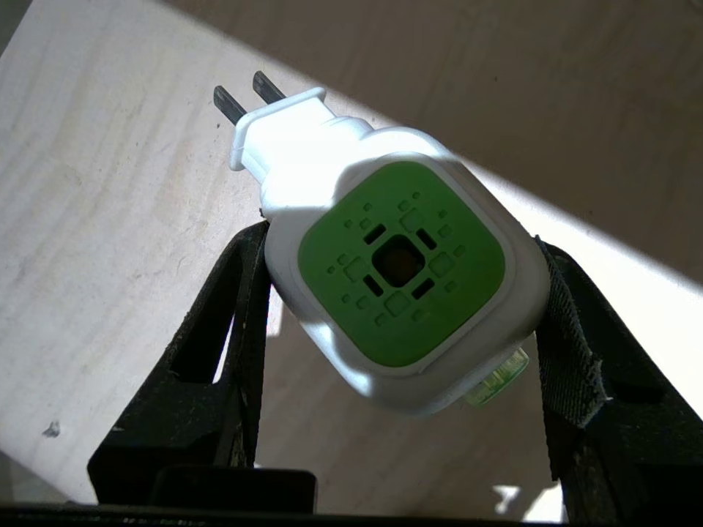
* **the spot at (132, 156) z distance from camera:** 20.1 cm
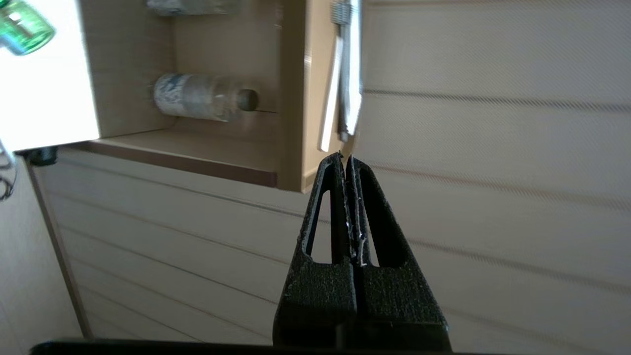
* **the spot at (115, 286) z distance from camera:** 102.6 cm
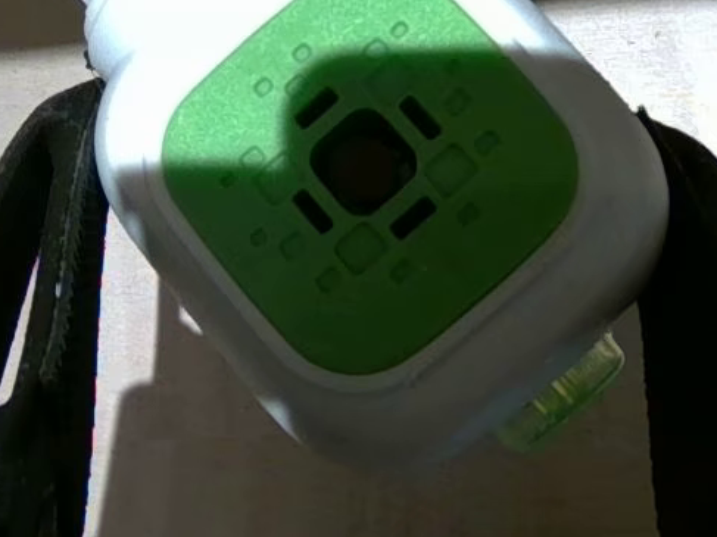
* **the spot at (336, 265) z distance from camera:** 9.2 cm
